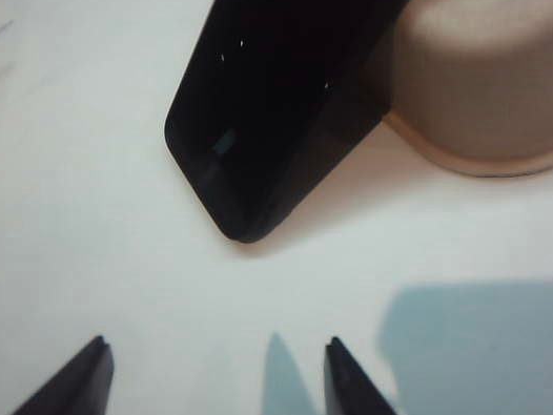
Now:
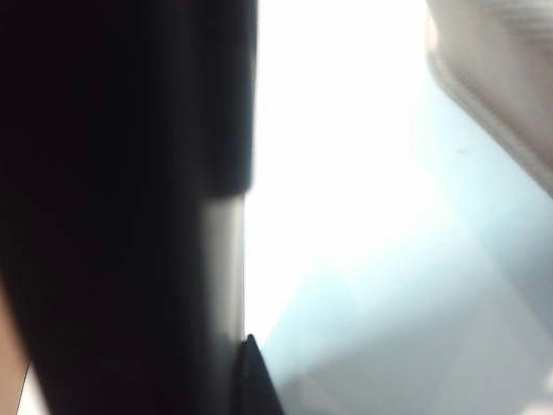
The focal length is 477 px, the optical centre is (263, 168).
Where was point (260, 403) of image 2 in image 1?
on the gripper
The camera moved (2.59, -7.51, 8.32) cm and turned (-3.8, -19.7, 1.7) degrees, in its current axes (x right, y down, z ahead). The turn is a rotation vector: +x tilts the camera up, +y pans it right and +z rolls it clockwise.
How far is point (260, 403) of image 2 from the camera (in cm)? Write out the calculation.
In image 1: it moves with the camera, so can't triangulate
Depth ≈ 7.8 cm
